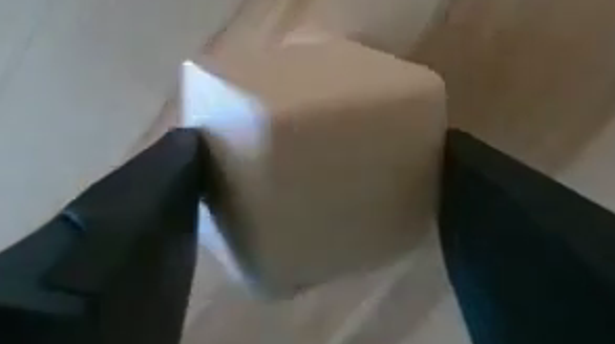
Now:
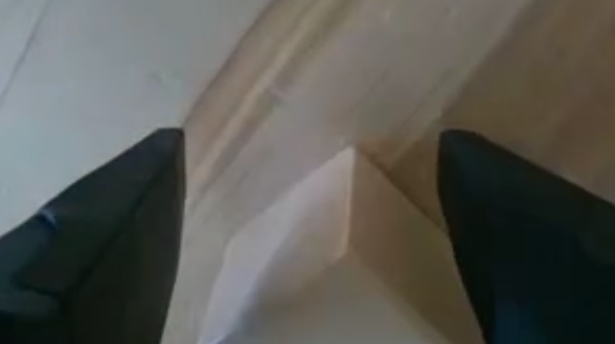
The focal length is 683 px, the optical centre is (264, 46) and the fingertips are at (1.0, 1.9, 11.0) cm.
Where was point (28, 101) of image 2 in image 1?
[10, 120]
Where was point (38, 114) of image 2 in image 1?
[18, 132]
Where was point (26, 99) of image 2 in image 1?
[8, 118]
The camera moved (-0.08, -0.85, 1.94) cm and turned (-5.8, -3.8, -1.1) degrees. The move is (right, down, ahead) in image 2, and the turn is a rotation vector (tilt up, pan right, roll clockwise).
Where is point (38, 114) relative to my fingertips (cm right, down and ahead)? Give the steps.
Same point in image 1: (18, 132)
Lens distortion: small
With the camera's turn undone = (18, 132) rotated by (5.8, 3.8, 1.1) degrees = (69, 57)
Parallax in y = 57 − 114 = -57 px
Pixels from centre = 57 − 46 = 11 px
Depth = (focal length × move down − pixels from centre × move ahead) ÷ parallax = (683 × (-0.85) − 11 × 1.94) ÷ (-57) = (-580.55 − 21.34) ÷ (-57) = -601.89 ÷ (-57) = 10.6 cm
Right of the camera = (x − centre x) × depth ÷ focal length = (38 − 264) × 10.6 ÷ 683 = -3.5 cm
Down from the camera = (y − centre y) × depth ÷ focal length = (114 − 46) × 10.6 ÷ 683 = 1.1 cm
Offset = (right, down, depth) − fingertips = (-3.5, 1.1, 10.6) − (1.0, 1.9, 11.0) = (-4.5, -0.8, -0.4) cm
If I closed now, would that point be between the fingertips? maybe
